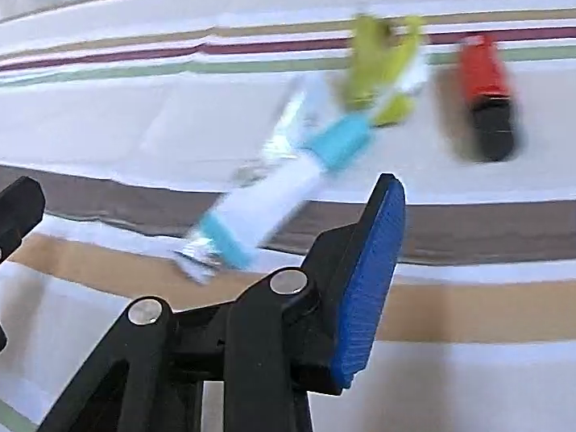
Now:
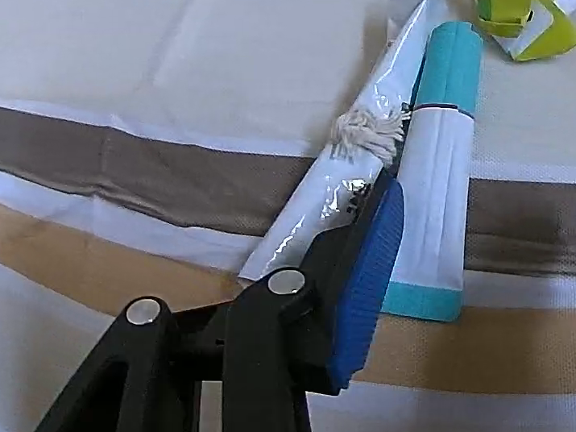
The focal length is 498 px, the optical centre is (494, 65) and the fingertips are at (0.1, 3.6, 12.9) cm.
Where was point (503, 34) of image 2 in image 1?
[363, 108]
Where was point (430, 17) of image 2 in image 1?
[311, 101]
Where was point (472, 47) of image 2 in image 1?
[344, 119]
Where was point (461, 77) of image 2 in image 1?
[332, 139]
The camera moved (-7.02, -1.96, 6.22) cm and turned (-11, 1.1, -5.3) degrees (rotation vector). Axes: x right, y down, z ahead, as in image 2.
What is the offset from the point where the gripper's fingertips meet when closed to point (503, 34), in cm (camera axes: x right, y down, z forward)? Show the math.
Match in image 1: (363, 108)
Lens distortion: small
Without the rotation = (363, 108) rotated by (11, -1.1, 5.3) degrees = (353, -1)
Disparity in x = 353 - 503 = -150 px
Pixels from centre = 353 - 494 = -141 px
Depth = (focal length * move right - pixels from centre * move ahead) / disparity = (498 * (-7.02) - (-141) * 6.22) / (-150) = (-3495.96 - (-877.02)) / (-150) = -2618.94 / (-150) = 17.5 cm
Right of the camera = (x - centre x) * depth / focal length = (503 - 494) * 17.5 / 498 = 0.3 cm
Down from the camera = (y - centre y) * depth / focal length = (34 - 65) * 17.5 / 498 = -1.1 cm
From the fingertips = (right, down, depth) - fingertips = (0.3, -1.1, 17.5) - (0.1, 3.6, 12.9) = (0.2, -4.7, 4.6) cm
Between the fingers? no
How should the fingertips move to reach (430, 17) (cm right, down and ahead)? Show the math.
Match in image 1: (311, 101)
Lens distortion: too large to triangulate
Estimated depth: about 16.0 cm
Right of the camera = (x - centre x) * depth / focal length = (430 - 494) * 16.0 / 498 = -2.1 cm
Down from the camera = (y - centre y) * depth / focal length = (17 - 65) * 16.0 / 498 = -1.5 cm
From the fingertips = (right, down, depth) - fingertips = (-2.1, -1.5, 16.0) - (0.1, 3.6, 12.9) = (-2.2, -5.1, 3.1) cm
Between the fingers? no
